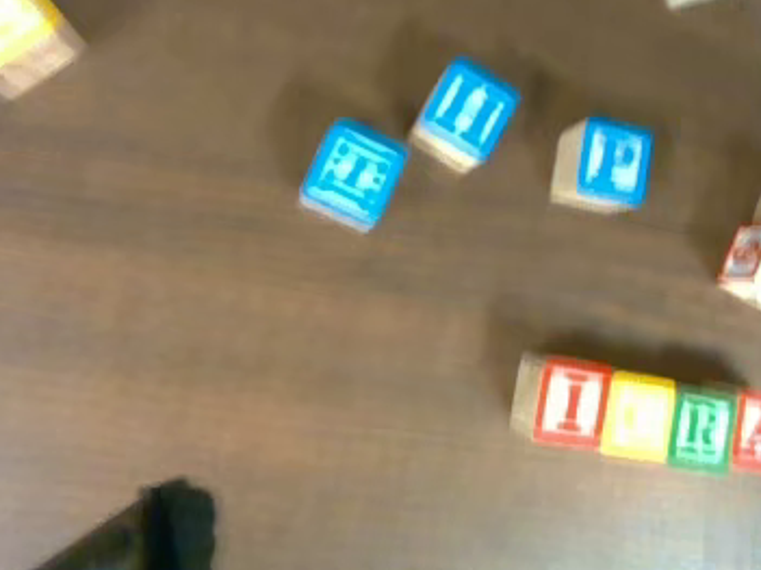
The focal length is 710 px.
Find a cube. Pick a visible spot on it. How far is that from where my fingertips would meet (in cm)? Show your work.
Where the fingertips would meet: pixel (466, 514), depth ≈ 9.5 cm
Cube: pixel (599, 180), depth ≈ 29.0 cm
Ahead = object depth − fingertip depth = 29.0 − 9.5 = 19.5 cm
Right of the fingertips ≈ 5.3 cm
Down from the fingertips ≈ -6.9 cm
Total distance = √(ahead² + right² + down²) = √(19.5² + 5.3² + (-6.9)²) = 21.4 cm
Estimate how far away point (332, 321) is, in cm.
29.2
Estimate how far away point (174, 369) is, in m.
0.277
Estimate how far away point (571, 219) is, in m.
0.318
